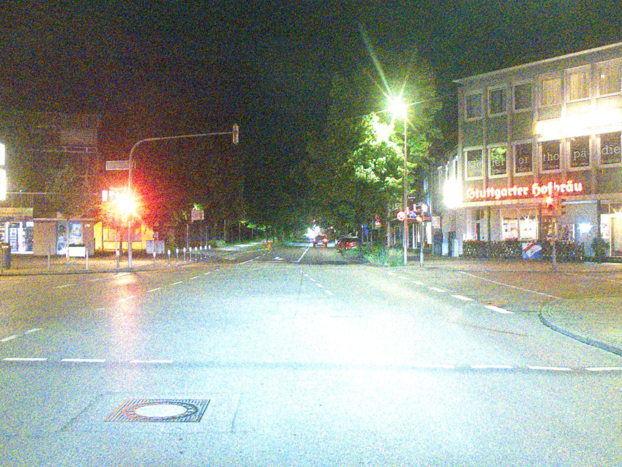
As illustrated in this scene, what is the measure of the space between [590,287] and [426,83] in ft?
67.7

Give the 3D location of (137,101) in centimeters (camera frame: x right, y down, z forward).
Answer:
(-1525, -1099, 6074)

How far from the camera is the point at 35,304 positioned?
51.2ft

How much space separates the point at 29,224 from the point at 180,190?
12262mm

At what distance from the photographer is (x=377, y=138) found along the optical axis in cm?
3849

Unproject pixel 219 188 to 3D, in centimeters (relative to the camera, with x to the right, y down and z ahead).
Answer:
(-899, -420, 6815)

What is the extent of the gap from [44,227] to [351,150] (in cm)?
2561

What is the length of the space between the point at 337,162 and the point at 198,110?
2502cm

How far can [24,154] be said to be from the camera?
43.5 m

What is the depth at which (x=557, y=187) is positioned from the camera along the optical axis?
119 ft

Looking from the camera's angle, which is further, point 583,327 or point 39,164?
point 39,164

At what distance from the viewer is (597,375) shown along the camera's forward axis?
26.2 feet

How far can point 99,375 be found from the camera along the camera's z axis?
749 centimetres

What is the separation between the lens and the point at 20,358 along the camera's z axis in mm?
8552

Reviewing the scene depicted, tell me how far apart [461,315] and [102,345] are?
7.26 m

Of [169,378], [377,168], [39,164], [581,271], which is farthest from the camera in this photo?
[39,164]

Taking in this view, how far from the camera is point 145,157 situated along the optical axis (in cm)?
5994

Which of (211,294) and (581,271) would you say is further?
(581,271)

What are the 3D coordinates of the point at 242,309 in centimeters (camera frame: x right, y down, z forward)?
(-140, 149, 1427)

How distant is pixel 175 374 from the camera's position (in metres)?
7.60

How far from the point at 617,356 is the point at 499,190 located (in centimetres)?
3056

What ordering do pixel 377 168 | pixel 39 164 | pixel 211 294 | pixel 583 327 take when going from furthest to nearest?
1. pixel 39 164
2. pixel 377 168
3. pixel 211 294
4. pixel 583 327

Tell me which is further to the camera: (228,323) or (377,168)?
(377,168)
